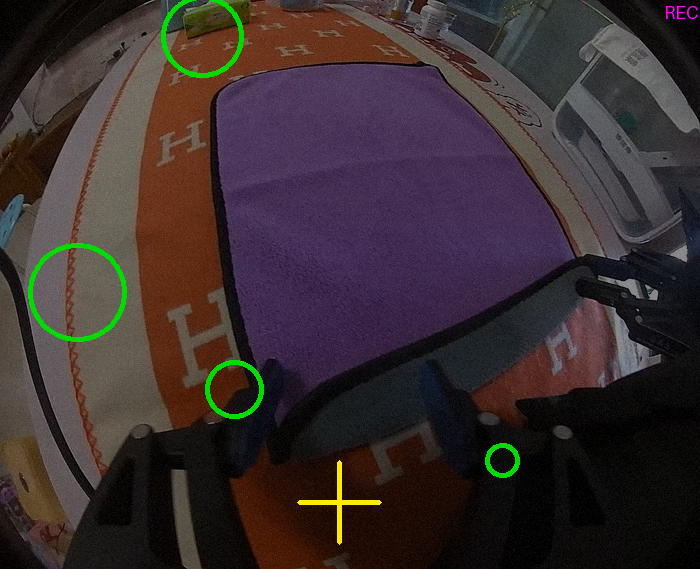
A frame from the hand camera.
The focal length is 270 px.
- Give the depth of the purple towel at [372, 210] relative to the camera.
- 0.167 m
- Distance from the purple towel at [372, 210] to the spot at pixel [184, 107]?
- 0.231 m
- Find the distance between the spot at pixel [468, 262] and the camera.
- 0.166 m
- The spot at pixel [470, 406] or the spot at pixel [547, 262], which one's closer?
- the spot at pixel [470, 406]
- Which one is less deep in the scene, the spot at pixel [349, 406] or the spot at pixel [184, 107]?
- the spot at pixel [349, 406]
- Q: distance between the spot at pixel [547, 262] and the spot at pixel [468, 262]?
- 0.088 m
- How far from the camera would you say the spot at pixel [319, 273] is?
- 0.148 m
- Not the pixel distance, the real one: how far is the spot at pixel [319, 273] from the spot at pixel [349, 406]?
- 0.073 m
